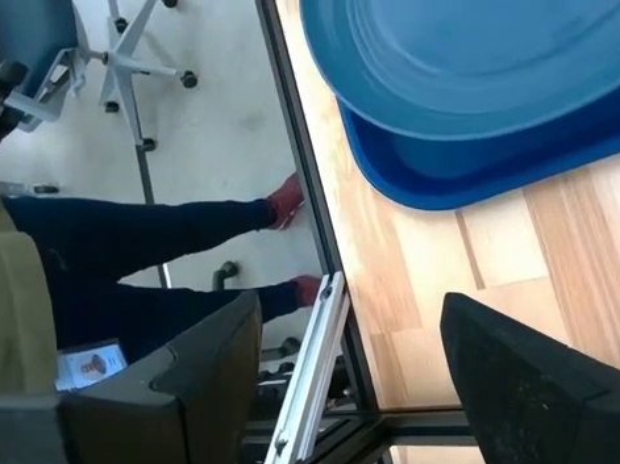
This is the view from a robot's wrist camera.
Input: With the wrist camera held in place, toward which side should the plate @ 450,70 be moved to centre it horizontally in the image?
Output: left
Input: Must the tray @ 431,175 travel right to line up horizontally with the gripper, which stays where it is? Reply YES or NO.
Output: NO.
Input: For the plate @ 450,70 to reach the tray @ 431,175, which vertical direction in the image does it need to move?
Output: down
